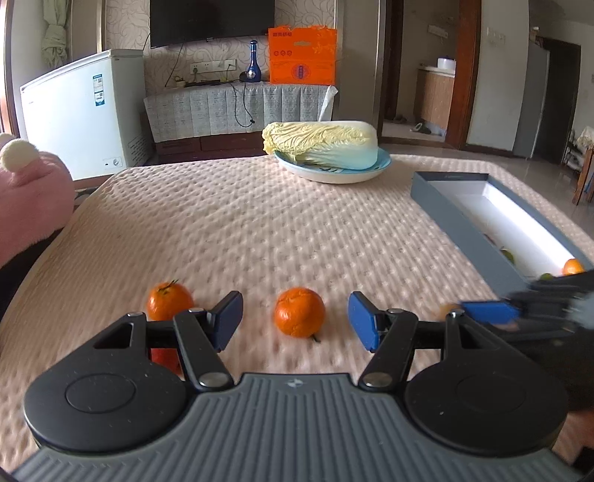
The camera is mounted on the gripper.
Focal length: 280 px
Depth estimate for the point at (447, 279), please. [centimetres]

Roughly 25.6 cm.

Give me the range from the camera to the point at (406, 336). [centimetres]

Roughly 8.1 cm.

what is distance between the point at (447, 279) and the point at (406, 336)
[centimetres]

Roughly 21.4 cm.

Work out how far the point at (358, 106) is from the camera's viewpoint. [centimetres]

Roughly 203.7 cm.

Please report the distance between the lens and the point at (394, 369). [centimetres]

Roughly 6.2 cm.

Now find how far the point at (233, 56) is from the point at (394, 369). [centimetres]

Roughly 219.8 cm.

